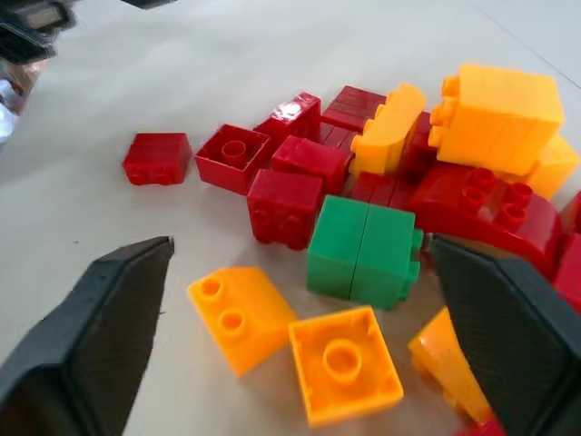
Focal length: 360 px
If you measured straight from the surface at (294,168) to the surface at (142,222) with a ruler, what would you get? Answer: 85 millimeters
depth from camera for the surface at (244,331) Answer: 120 millimeters
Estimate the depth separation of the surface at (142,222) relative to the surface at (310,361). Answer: 73 millimeters
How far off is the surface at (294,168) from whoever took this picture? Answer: 168 millimeters
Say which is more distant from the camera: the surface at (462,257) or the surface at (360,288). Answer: the surface at (360,288)
